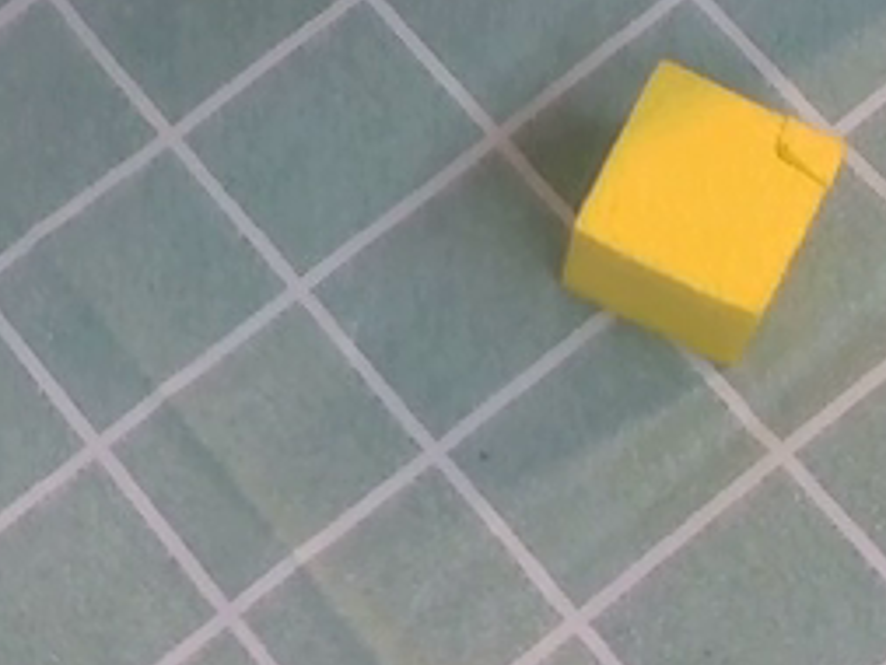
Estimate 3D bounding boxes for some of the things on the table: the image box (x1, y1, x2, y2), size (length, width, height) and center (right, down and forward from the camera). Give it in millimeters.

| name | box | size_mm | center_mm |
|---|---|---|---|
| yellow cube | [564, 63, 844, 364] | [38, 35, 34] | [44, -18, 378] |

